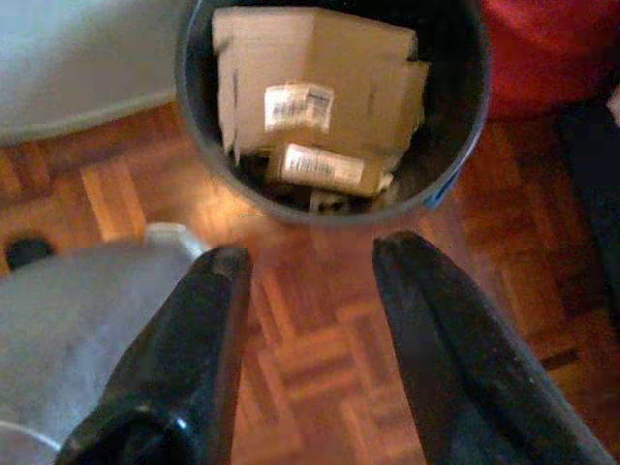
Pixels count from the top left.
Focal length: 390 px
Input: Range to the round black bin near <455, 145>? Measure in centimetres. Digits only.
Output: 38.3
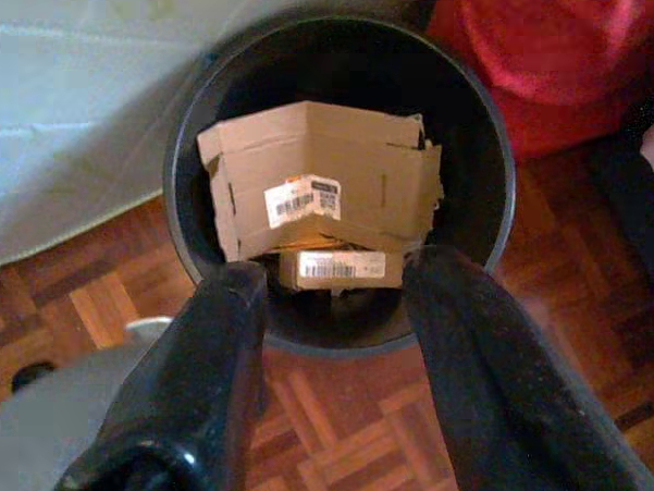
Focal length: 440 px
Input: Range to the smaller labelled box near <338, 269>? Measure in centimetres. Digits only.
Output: 46.2
